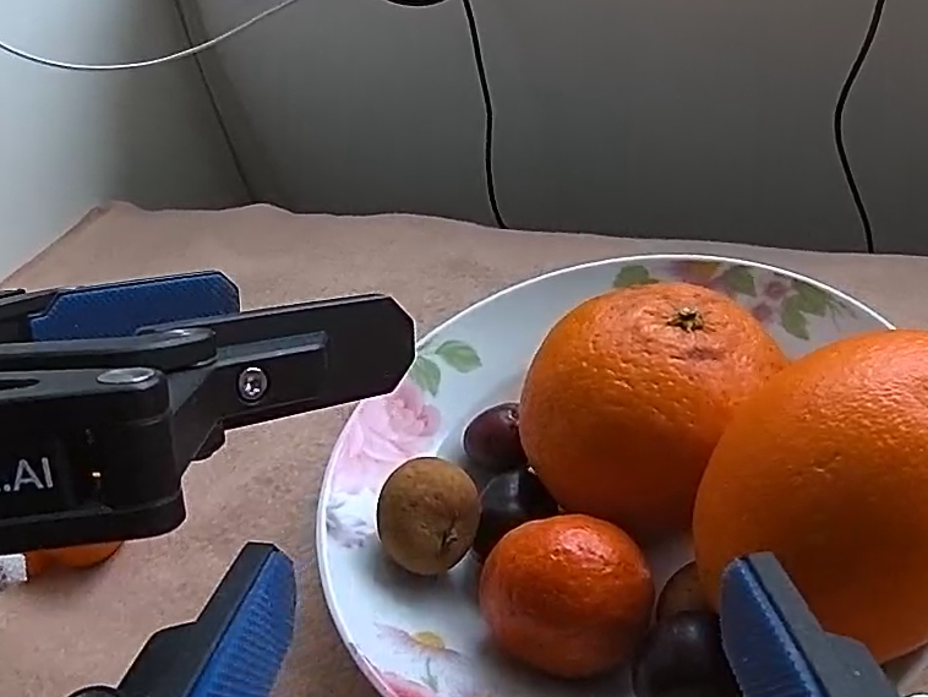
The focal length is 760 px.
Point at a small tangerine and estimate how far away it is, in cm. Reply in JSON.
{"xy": [566, 599], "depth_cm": 16.0}
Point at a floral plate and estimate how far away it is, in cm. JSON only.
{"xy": [362, 633], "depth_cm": 17.1}
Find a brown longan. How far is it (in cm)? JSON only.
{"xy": [427, 513], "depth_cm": 18.4}
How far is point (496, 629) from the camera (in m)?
0.171
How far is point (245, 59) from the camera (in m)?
0.539
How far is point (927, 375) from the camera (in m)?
0.123
